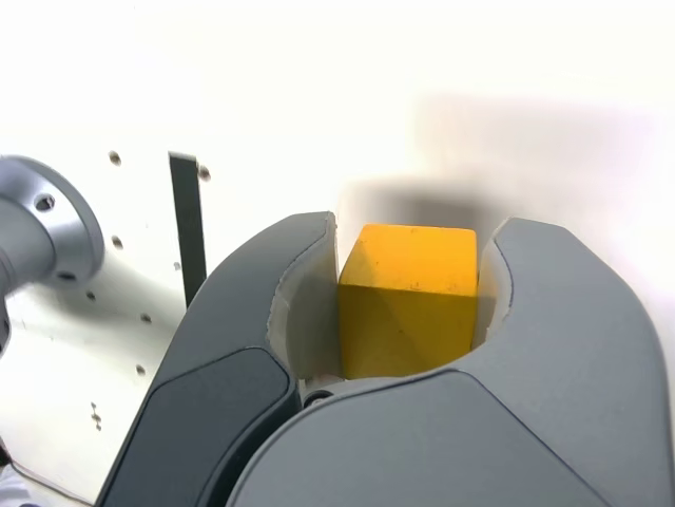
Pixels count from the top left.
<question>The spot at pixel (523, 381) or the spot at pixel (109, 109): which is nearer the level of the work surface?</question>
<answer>The spot at pixel (109, 109).</answer>
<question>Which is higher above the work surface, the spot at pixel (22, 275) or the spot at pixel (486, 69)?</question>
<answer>The spot at pixel (22, 275).</answer>
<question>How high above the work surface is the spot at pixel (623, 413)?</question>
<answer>6.9 inches.</answer>
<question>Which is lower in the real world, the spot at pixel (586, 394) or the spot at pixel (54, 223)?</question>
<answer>The spot at pixel (54, 223).</answer>
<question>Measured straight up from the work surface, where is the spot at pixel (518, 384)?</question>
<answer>6.8 inches.</answer>
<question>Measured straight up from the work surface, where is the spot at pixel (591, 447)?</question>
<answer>7.2 inches.</answer>
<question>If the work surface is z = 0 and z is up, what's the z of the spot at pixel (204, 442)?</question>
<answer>7.4 inches.</answer>
